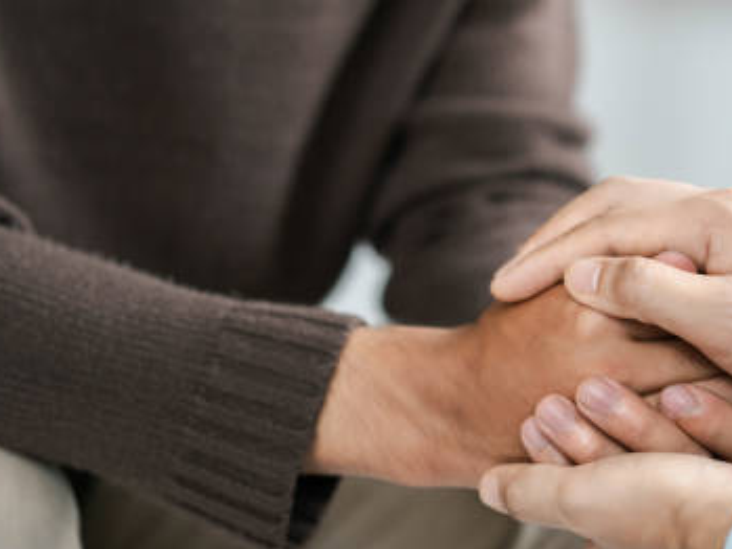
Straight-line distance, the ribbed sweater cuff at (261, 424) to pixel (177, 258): 243 mm.
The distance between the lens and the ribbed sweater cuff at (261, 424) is 695 mm.
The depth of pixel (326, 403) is 700 mm.
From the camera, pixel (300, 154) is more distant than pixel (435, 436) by 223 mm.
